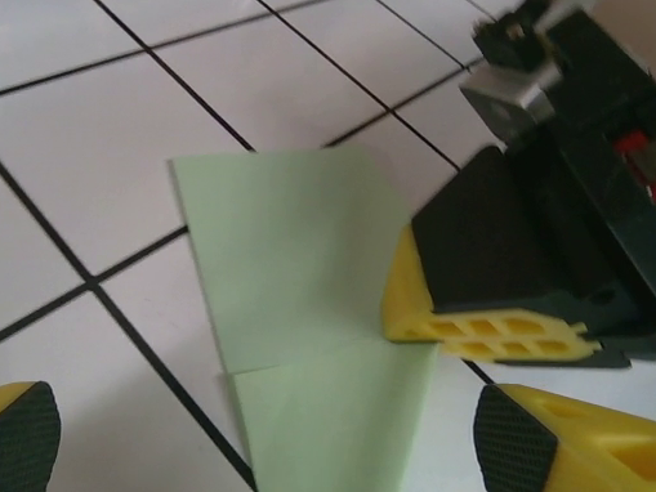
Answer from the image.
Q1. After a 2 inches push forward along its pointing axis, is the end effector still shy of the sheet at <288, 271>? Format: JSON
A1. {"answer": true}

